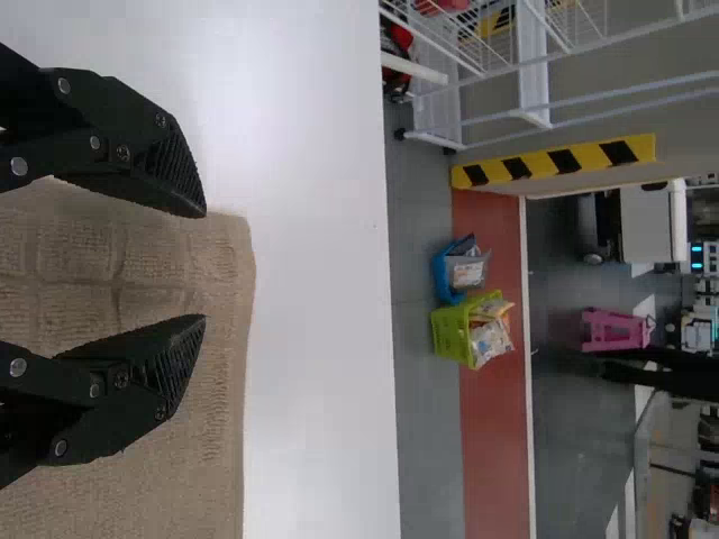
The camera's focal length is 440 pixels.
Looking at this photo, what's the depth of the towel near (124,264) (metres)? 0.193 m.
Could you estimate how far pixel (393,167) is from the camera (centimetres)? 170.0 cm.
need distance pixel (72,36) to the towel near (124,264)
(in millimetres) 96 mm.
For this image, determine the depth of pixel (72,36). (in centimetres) 18.0 cm.
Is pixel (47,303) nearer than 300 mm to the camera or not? Yes.
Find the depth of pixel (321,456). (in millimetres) 280 mm.
